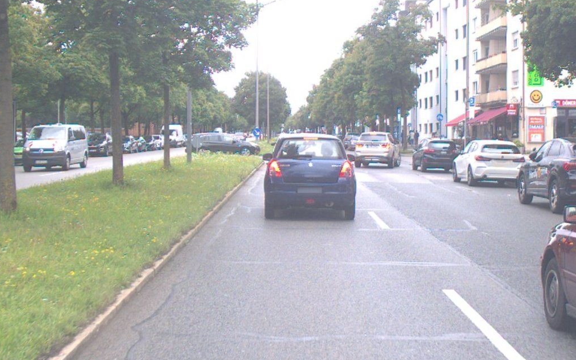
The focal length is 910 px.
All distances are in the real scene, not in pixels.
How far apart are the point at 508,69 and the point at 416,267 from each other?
201 feet

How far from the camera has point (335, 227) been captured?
15271 mm

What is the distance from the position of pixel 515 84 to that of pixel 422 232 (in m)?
56.0

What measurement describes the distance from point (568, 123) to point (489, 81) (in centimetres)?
1081

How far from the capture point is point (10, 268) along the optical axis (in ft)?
27.5

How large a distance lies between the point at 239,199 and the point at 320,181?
5748mm

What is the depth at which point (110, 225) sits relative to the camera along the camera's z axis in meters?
12.2

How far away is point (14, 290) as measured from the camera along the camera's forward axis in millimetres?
7410

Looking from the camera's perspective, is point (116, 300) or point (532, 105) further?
point (532, 105)

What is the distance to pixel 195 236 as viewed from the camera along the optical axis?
44.1 ft

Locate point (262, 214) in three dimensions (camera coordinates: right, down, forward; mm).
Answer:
(-490, 630, 17597)

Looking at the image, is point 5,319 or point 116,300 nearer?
point 5,319

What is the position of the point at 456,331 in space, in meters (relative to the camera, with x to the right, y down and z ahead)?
(1.32, 1.13, 7.16)

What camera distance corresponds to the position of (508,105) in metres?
65.3

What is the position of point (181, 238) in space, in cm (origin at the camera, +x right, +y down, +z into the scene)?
(-141, 73, 1209)

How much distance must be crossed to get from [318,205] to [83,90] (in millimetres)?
57449

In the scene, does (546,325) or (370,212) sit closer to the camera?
(546,325)

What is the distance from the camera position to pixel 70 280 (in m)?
7.90

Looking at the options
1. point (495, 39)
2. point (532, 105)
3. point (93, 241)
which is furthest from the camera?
point (495, 39)

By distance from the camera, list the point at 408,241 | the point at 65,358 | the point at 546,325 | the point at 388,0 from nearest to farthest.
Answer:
1. the point at 65,358
2. the point at 546,325
3. the point at 408,241
4. the point at 388,0

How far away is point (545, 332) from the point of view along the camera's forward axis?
282 inches

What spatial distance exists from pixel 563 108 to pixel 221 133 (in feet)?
82.9

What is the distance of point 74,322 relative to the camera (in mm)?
6576
